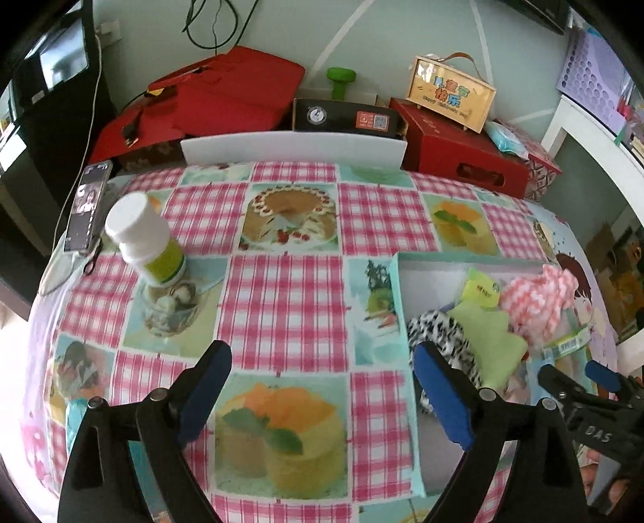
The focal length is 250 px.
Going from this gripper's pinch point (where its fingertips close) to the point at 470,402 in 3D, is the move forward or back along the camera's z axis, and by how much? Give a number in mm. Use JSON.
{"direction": "back", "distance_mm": 66}

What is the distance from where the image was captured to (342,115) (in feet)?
1.11

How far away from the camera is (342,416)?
0.18 m

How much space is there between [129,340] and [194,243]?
0.14m

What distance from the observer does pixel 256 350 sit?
0.685 ft

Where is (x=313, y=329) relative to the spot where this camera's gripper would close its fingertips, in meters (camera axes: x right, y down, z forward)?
(-0.007, 0.013, 0.092)

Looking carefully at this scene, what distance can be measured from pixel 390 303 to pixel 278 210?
17.5cm

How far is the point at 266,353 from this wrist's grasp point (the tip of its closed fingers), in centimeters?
9.7

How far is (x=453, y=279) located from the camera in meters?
0.26

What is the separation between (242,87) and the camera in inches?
12.53

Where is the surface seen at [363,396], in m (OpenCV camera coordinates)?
(0.036, 0.102, 0.191)

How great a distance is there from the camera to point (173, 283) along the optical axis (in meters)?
0.24

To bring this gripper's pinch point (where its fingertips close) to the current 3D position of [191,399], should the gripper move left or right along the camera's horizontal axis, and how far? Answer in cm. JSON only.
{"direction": "left", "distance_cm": 4.4}

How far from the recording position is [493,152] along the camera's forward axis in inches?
15.67

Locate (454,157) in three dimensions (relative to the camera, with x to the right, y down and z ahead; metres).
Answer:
(0.270, -0.241, 0.404)

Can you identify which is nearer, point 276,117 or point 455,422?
point 455,422

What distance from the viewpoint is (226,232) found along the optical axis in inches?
10.91

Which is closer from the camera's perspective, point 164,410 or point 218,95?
point 164,410

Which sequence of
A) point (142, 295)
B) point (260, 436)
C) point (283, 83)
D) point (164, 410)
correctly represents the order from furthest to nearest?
1. point (283, 83)
2. point (142, 295)
3. point (260, 436)
4. point (164, 410)

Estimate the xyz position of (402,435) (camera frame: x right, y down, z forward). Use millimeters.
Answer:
(70, 137, 172)

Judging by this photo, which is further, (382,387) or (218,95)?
(218,95)

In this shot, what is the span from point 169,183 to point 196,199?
3.13 inches

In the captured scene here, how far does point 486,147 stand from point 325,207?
0.44 metres

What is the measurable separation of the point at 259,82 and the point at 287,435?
1.707 feet

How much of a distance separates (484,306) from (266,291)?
0.23 metres

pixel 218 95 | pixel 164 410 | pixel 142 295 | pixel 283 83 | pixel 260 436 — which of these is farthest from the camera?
pixel 283 83

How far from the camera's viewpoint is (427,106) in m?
0.45
